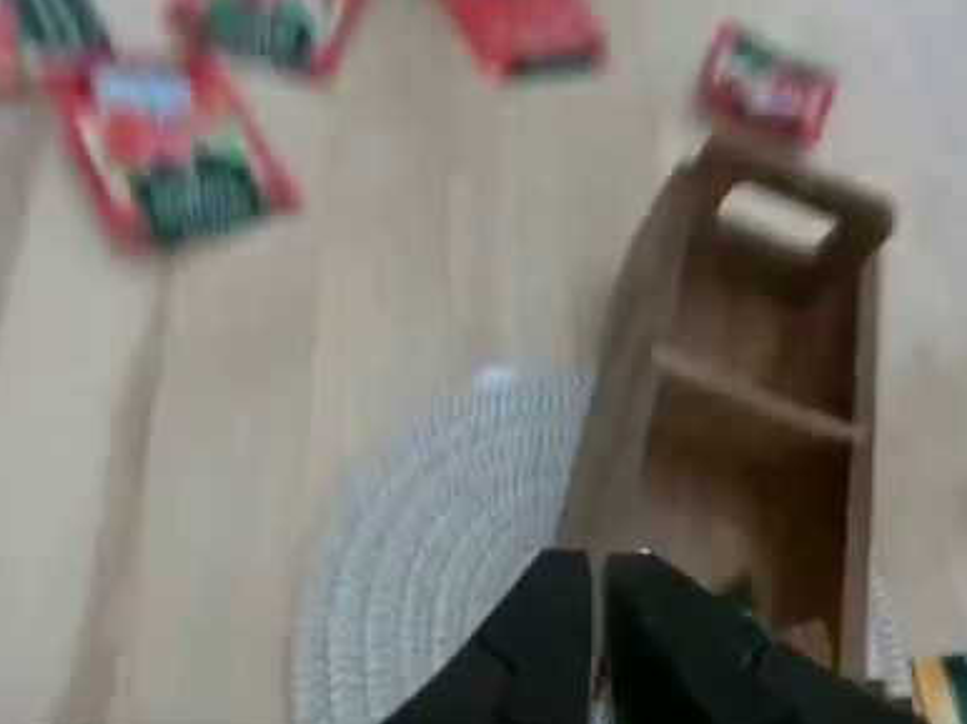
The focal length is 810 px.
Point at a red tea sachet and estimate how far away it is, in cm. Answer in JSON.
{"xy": [186, 174], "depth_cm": 28.0}
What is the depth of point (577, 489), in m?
0.258
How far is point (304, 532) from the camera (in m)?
0.242
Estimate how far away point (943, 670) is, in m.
0.281
